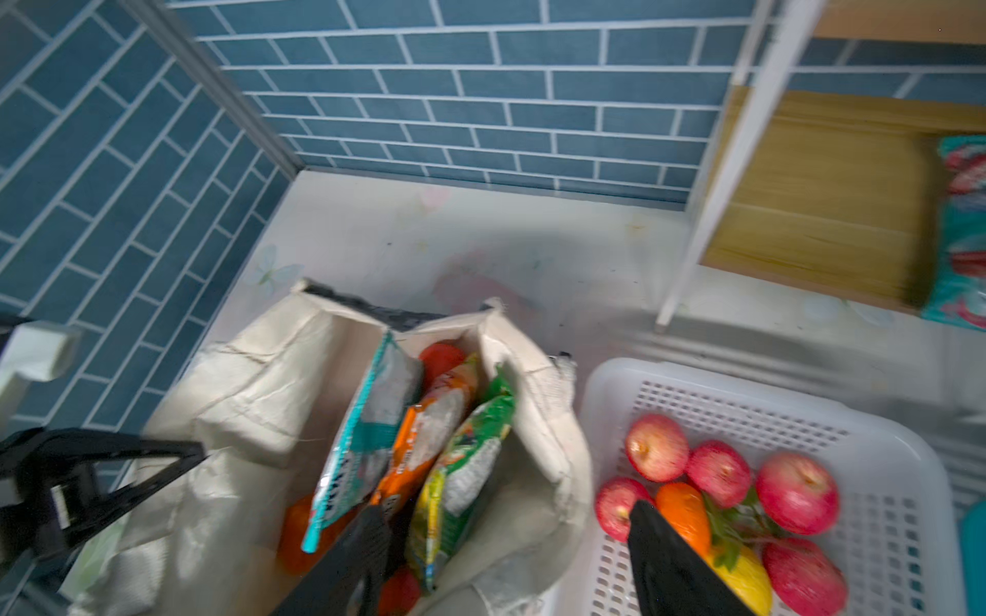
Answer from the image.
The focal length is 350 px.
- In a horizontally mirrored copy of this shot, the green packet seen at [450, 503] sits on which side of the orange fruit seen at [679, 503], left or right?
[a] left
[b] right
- [b] right
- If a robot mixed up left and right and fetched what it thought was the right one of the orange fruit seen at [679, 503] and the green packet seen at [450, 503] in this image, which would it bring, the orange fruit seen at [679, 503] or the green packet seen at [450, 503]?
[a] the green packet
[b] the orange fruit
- [a] the green packet
